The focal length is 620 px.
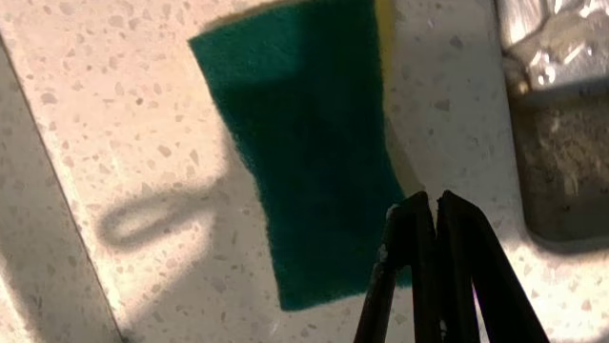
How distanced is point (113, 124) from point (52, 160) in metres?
0.027

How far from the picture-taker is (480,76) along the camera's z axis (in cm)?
19.1

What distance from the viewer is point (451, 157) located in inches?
7.82

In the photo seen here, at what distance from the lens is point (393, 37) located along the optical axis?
0.634ft

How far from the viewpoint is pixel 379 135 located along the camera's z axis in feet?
0.612

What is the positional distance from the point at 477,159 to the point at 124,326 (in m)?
0.145

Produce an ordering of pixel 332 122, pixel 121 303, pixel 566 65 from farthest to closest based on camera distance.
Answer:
pixel 566 65
pixel 121 303
pixel 332 122

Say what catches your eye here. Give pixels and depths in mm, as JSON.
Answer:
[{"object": "sponge", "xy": [303, 141], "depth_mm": 186}]

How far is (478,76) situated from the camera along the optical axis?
0.626 feet

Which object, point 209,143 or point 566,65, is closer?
point 209,143

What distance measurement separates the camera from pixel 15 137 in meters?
0.213

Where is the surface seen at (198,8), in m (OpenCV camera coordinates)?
(-0.032, -0.049, 0.203)

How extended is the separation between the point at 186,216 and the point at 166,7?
0.068 metres

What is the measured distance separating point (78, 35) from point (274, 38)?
68mm

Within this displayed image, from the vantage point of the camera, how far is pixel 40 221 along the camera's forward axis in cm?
21.3

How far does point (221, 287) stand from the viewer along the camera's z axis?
0.228 m

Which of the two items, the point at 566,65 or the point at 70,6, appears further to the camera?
the point at 566,65

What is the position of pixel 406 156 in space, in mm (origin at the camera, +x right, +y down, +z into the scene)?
(33, -5, 201)
